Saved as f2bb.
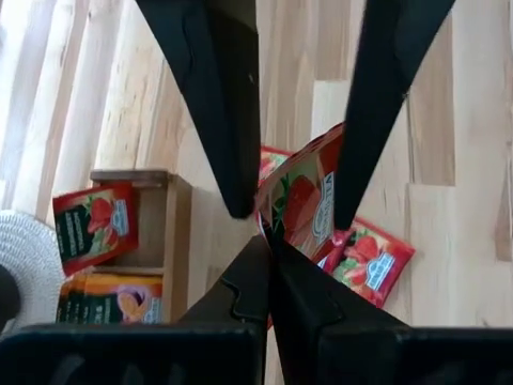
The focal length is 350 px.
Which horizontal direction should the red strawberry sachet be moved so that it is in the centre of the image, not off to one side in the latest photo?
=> right
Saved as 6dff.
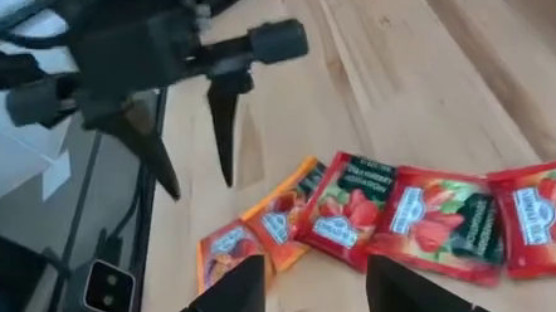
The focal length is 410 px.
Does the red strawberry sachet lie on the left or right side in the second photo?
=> right
